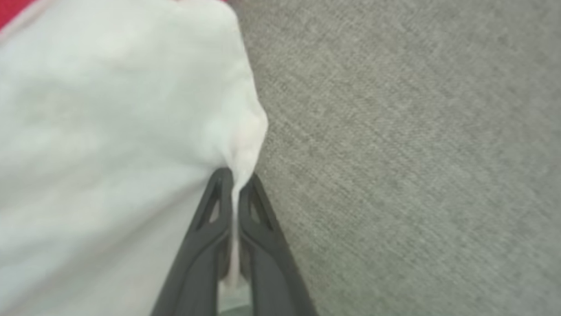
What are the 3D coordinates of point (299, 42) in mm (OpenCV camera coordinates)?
(6, -36, 106)

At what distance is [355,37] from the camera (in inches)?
4.34

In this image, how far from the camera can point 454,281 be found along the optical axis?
115 mm

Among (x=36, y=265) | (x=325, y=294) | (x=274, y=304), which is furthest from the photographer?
(x=325, y=294)

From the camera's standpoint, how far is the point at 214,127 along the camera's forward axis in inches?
3.69

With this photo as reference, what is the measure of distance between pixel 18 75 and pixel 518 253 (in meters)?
0.159

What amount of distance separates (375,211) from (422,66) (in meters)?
0.048

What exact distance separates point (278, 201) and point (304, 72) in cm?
4.0

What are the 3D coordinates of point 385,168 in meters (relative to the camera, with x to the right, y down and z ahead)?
(0.032, 0.003, 0.111)

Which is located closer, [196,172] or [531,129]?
[196,172]

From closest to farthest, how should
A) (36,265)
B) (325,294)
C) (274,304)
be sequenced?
1. (274,304)
2. (36,265)
3. (325,294)

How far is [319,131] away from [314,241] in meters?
0.034

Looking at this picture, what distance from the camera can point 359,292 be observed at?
11.0cm

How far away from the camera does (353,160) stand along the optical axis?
0.109m

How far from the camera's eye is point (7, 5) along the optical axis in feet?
0.281

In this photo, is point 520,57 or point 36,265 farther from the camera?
point 520,57

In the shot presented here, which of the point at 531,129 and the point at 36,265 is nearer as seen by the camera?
the point at 36,265

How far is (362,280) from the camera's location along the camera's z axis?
0.110 m

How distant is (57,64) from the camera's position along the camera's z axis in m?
0.080

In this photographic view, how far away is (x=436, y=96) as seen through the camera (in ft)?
0.379

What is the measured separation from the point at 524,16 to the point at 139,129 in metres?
0.132

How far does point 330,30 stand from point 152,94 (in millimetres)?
59

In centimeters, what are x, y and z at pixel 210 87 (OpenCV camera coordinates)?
(-1.9, -2.0, 9.2)
